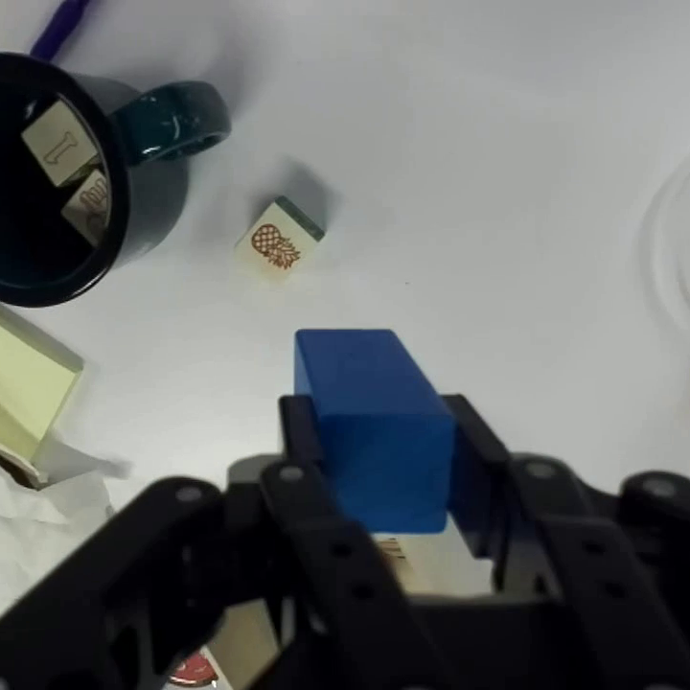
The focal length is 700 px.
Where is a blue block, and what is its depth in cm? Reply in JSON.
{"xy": [379, 426], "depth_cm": 14.8}
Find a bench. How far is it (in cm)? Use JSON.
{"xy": [177, 383], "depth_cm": 41.7}
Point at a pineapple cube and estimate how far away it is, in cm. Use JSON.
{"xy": [278, 242], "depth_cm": 34.8}
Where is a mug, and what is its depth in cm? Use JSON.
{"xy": [157, 195], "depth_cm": 33.8}
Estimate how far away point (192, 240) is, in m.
0.387
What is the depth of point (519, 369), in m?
0.367
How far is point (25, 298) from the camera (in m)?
0.323
